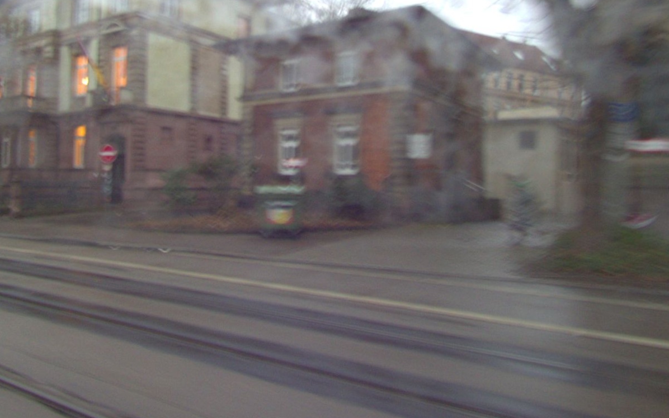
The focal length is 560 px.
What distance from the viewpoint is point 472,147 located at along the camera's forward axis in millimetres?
26040

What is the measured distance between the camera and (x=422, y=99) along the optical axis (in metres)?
21.0

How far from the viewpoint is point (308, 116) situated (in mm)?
21790

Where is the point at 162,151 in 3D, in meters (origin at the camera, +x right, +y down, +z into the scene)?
(-8.71, -2.80, 27.37)

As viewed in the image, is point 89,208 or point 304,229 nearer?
point 304,229

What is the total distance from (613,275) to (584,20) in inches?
177

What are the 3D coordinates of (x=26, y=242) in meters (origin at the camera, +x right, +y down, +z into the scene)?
(-8.69, 0.97, 14.99)

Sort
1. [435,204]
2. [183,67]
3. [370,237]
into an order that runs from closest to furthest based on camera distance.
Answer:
[370,237]
[435,204]
[183,67]

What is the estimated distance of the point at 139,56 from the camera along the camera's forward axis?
84.5 ft

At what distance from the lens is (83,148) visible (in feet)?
94.3

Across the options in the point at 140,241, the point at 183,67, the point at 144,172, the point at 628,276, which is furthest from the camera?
the point at 183,67

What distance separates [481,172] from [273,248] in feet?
50.8

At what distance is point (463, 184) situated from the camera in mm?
20808

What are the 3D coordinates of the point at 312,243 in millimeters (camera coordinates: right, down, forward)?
(-602, 873, 14709)

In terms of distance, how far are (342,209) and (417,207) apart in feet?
10.9

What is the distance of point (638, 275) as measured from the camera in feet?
32.8

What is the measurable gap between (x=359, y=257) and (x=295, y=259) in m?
3.39

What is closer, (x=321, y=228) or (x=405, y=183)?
(x=321, y=228)

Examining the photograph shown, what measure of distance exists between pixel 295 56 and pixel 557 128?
55.1ft

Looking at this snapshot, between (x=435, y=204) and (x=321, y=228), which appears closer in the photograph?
(x=321, y=228)

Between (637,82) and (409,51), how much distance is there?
10.4 meters

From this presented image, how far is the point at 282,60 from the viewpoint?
884 inches

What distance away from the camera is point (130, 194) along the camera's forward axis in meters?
25.7
